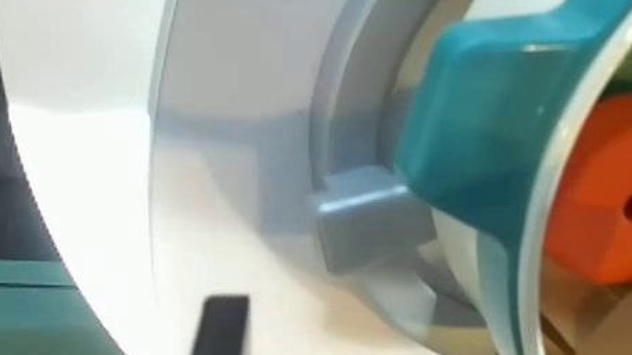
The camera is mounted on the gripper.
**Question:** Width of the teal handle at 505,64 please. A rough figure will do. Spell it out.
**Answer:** two centimetres

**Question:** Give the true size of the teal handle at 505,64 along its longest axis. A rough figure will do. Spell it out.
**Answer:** three centimetres

